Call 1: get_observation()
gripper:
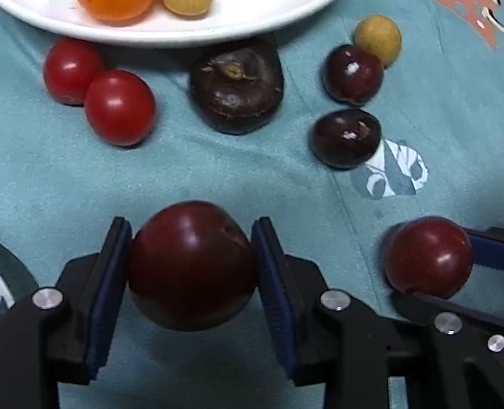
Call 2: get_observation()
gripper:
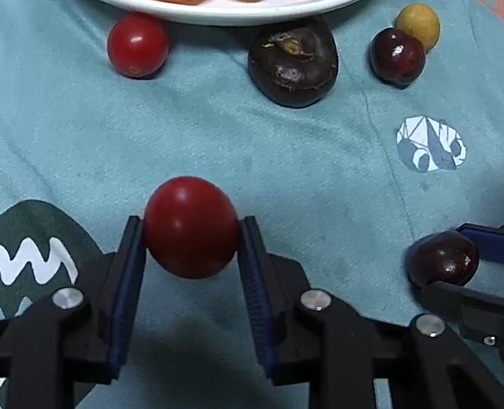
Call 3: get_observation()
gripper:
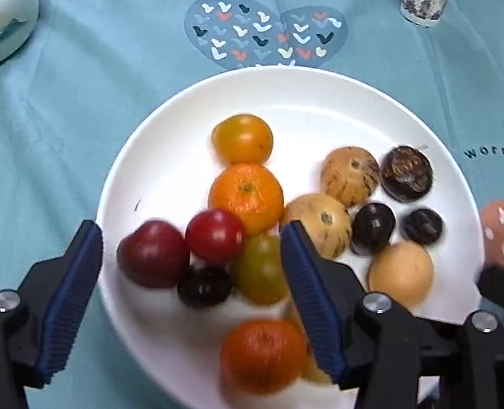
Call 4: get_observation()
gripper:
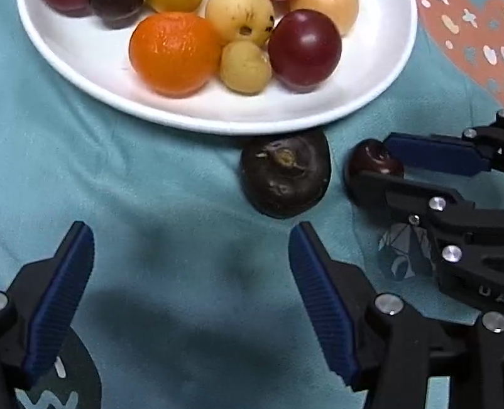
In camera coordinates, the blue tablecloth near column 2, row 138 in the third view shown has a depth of 25 centimeters.
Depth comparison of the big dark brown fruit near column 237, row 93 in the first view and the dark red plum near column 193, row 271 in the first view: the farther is the big dark brown fruit.
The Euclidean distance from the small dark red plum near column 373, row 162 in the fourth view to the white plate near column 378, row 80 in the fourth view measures 4 centimeters.
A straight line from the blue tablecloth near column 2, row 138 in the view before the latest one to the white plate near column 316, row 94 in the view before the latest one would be 25 centimeters long.
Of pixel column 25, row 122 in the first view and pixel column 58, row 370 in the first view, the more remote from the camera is pixel column 25, row 122 in the first view.
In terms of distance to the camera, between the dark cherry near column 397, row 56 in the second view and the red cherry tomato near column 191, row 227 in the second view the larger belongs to the dark cherry.
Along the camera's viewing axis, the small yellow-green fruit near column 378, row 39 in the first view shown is 18 centimeters out.
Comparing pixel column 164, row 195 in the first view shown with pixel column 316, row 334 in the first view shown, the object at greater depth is pixel column 164, row 195 in the first view shown.
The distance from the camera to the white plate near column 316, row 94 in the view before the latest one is 29 centimeters.
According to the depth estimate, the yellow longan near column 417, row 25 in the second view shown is 19 centimeters from the camera.
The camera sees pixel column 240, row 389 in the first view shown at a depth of 15 centimeters.
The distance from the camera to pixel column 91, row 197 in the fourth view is 17 centimeters.
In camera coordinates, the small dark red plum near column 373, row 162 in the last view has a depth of 18 centimeters.
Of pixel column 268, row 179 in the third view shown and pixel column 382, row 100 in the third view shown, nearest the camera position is pixel column 268, row 179 in the third view shown.
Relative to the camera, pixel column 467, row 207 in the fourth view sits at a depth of 14 centimeters.
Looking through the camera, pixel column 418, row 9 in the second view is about 19 centimeters away.
